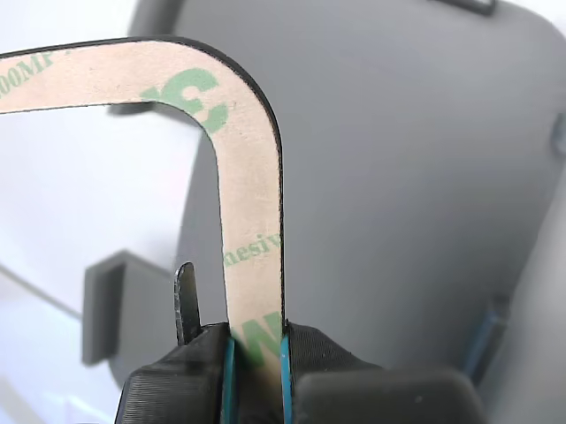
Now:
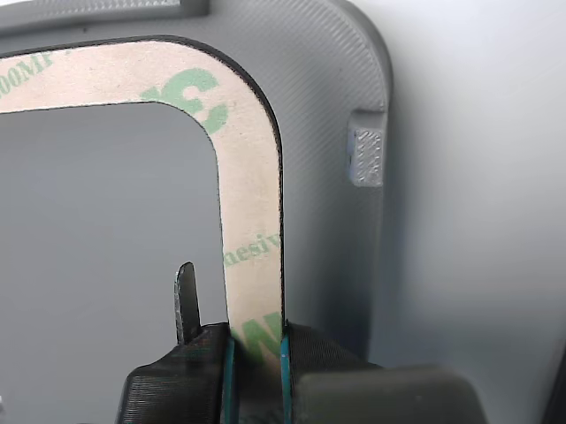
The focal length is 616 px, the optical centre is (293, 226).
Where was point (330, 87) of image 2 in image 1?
[549, 87]
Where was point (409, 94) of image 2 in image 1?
out of view
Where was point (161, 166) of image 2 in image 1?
[418, 102]
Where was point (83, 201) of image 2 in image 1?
[344, 109]
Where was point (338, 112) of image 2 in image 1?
[550, 106]
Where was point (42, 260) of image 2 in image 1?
[287, 144]
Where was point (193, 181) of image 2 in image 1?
[438, 120]
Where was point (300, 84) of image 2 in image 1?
[531, 79]
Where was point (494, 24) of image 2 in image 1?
out of view
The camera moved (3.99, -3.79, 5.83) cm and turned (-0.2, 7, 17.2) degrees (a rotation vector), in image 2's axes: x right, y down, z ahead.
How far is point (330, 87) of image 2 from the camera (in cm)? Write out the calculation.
In image 1: (549, 87)
Lens distortion: too large to triangulate
Depth by eye ≈ 14.3 cm
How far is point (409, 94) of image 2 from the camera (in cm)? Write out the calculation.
In image 1: out of view, so can't triangulate
Depth by eye ≈ 18.9 cm
